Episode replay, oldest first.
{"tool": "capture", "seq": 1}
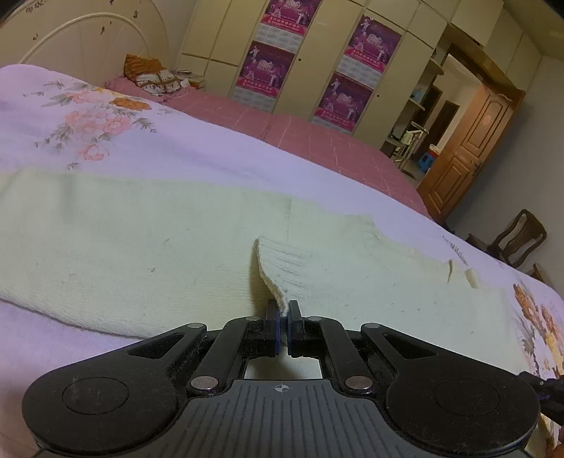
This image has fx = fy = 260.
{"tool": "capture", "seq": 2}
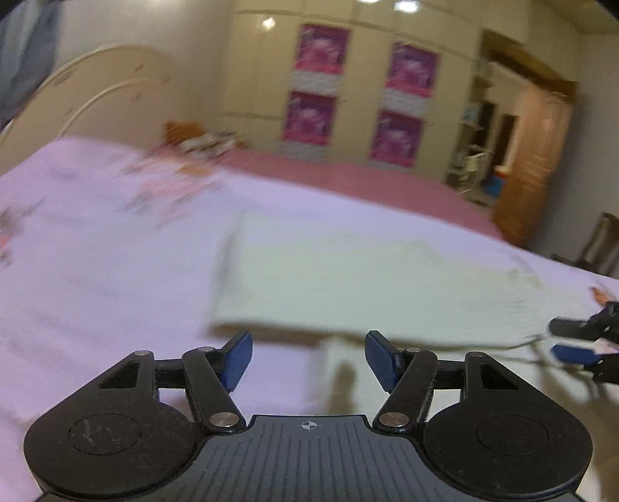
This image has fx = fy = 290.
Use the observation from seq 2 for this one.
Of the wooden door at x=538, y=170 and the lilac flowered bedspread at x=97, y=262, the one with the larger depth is the wooden door.
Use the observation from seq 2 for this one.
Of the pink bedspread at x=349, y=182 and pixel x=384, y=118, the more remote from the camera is pixel x=384, y=118.
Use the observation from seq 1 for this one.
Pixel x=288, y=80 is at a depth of 1.98 m.
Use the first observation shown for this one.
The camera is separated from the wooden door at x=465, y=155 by 2.57 m.
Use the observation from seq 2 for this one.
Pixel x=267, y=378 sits 0.18 m from the camera.
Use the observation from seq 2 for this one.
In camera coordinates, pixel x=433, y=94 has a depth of 2.04 m.
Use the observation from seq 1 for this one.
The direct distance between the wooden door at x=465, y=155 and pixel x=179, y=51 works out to 3.33 m.
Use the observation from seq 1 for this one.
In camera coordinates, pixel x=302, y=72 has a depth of 1.93 m.
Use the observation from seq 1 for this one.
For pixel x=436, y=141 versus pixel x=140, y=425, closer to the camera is pixel x=140, y=425.
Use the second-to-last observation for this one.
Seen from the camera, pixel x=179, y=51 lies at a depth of 1.71 m.
